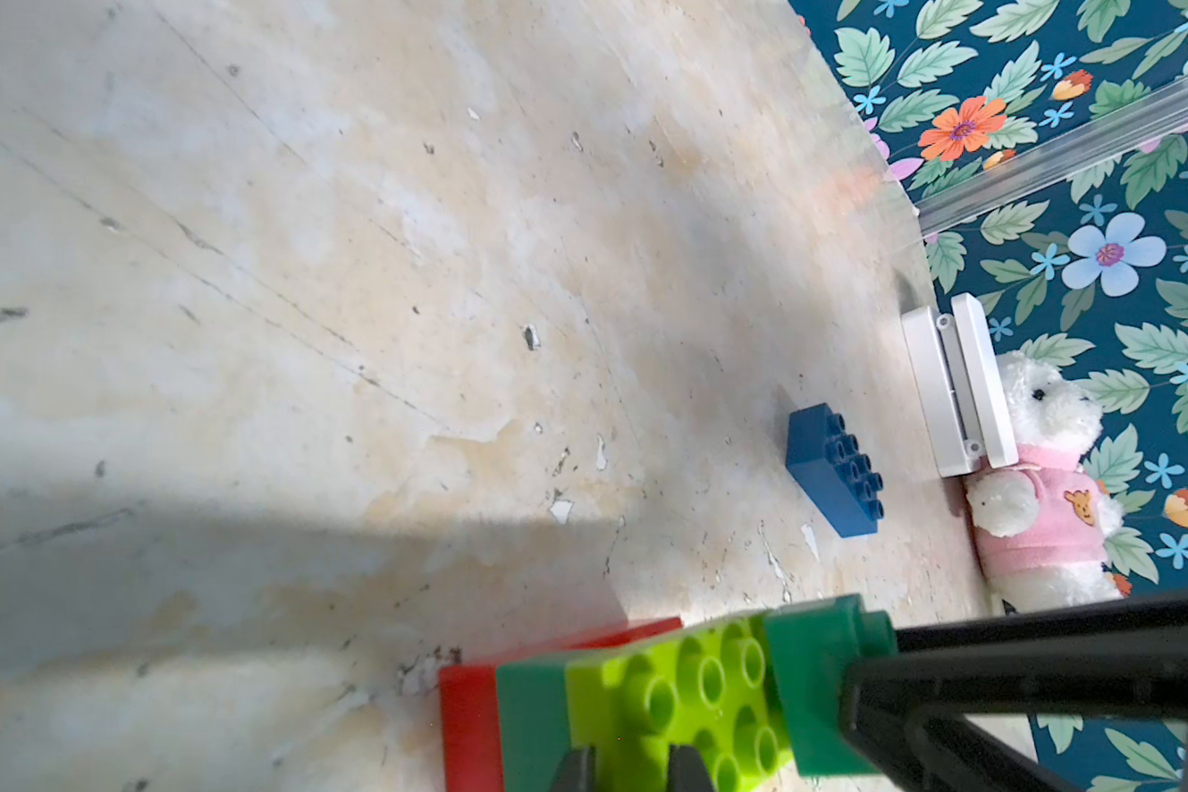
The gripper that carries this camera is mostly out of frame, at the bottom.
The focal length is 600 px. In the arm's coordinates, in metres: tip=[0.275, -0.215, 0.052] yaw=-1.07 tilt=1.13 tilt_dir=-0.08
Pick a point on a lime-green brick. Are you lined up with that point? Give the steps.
Lime-green brick: at (683, 705)
Where the gripper would land if it went straight down: (635, 777)
Error right in the image ≈ 0.002 m
Error up in the image ≈ 0.009 m
Image right, in the arm's axes = (cos(yaw), sin(yaw)) = (cos(-1.07), sin(-1.07)) = (0.480, -0.877)
Image up, in the arm's axes = (-sin(yaw), cos(yaw)) = (0.877, 0.480)
Move = error right × image right + error up × image up = 0.002 × (0.480, -0.877) + 0.009 × (0.877, 0.480) = (0.009, 0.003) m
Goal = tip + move = (0.275, -0.215) + (0.009, 0.003) = (0.284, -0.212) m
Length of the move = √(0.009² + 0.003²) = 0.009 m
Lined up (within 0.02 m)? 0.009 < 0.02, so yes
